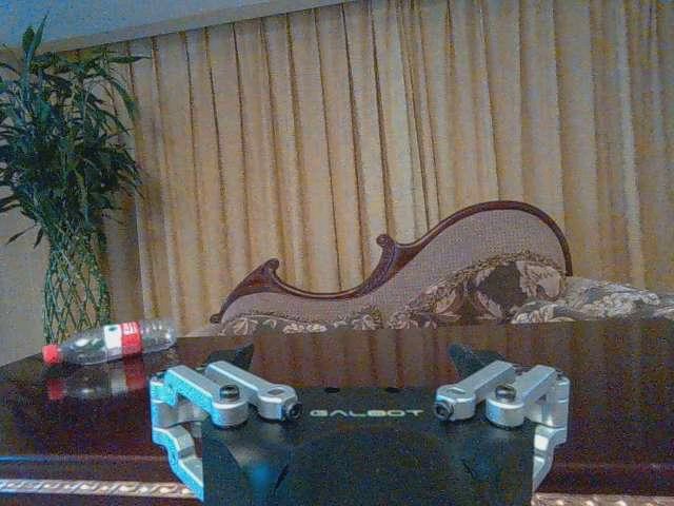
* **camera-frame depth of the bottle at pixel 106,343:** 27.8 inches
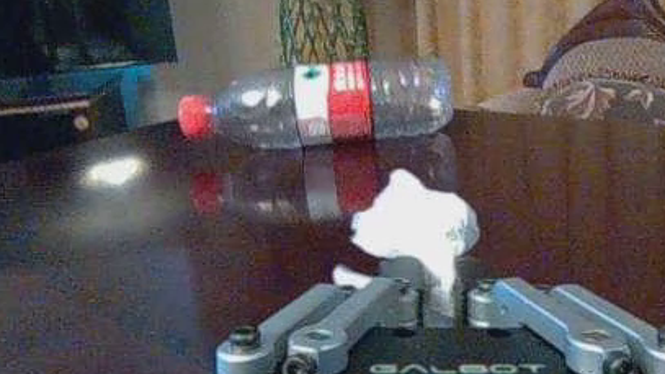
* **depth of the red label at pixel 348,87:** 18.8 inches
